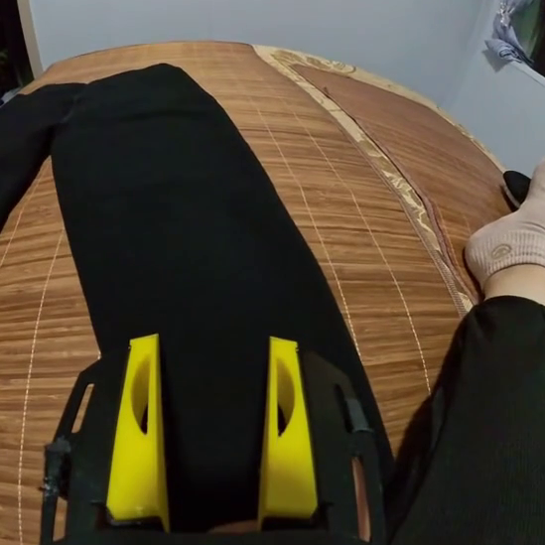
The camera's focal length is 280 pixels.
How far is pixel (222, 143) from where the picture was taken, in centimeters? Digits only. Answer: 39.9
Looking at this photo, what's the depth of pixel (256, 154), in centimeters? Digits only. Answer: 41.4
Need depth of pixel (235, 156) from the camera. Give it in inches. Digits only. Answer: 15.0
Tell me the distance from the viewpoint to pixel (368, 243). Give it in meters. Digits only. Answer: 0.339
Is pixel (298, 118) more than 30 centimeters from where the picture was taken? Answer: yes
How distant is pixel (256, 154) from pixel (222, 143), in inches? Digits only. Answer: 2.0
